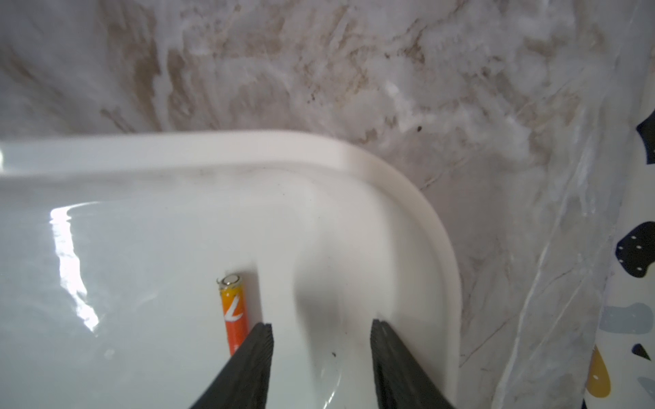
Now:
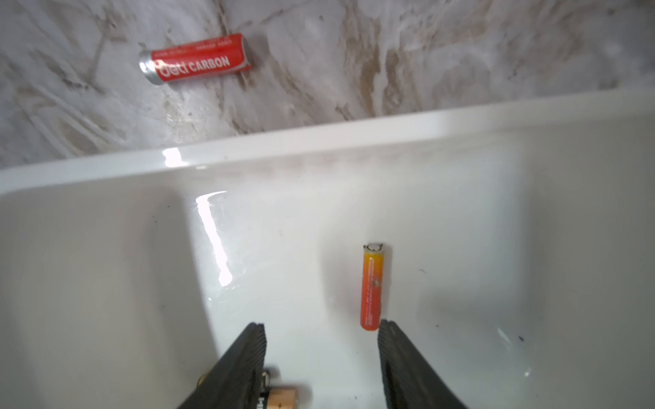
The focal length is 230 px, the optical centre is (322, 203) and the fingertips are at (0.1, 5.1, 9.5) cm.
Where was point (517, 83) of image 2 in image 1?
[316, 108]
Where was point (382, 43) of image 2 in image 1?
[160, 40]
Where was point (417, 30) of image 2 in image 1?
[203, 34]
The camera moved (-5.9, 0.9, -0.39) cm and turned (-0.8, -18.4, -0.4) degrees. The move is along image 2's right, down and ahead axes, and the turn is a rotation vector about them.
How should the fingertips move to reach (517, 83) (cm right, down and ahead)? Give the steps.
Match in image 1: (316, 108)
Lens distortion: small
With the camera's turn undone = (316, 108) rotated by (0.8, 18.4, 0.4) degrees = (393, 100)
Shift in x = 393 - 517 = -124 px
Pixels from centre = 393 - 322 = 71 px
Depth = (focal length * move right - pixels from centre * move ahead) / shift = (230 * (-5.9) - 71 * (-0.39)) / (-124) = (-1357 - (-27.69)) / (-124) = -1329.31 / (-124) = 10.7 cm
Right of the camera ~ 9.1 cm
Down from the camera ~ -5.2 cm
From the fingertips = (right, down, depth) - fingertips = (9.1, -5.2, 10.7) - (0.1, 5.1, 9.5) = (9.0, -10.3, 1.2) cm
Between the fingers? no
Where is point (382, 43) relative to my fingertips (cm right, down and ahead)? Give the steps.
Match in image 1: (160, 40)
Lens distortion: small
With the camera's turn undone = (160, 40) rotated by (0.8, 18.4, 0.4) degrees = (253, 59)
Shift in x = 253 - 382 = -129 px
Pixels from centre = 253 - 322 = -69 px
Depth = (focal length * move right - pixels from centre * move ahead) / shift = (230 * (-5.9) - (-69) * (-0.39)) / (-129) = (-1357 - 26.91) / (-129) = -1383.91 / (-129) = 10.7 cm
Right of the camera ~ 2.8 cm
Down from the camera ~ -6.9 cm
From the fingertips = (right, down, depth) - fingertips = (2.8, -6.9, 10.7) - (0.1, 5.1, 9.5) = (2.7, -12.0, 1.2) cm
Between the fingers? no
